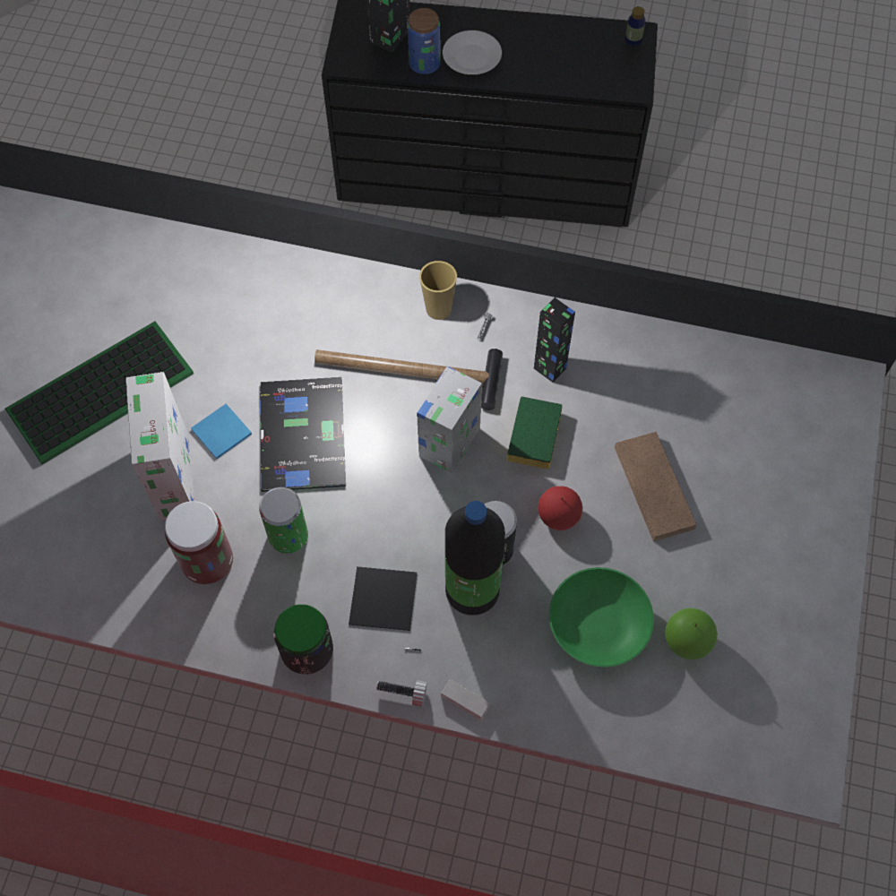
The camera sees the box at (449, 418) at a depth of 2.00 m.
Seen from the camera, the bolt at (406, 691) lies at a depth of 1.93 m.
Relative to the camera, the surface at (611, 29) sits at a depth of 3.15 m.
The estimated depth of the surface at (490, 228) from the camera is 3.47 m.
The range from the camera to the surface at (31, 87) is 3.71 m.
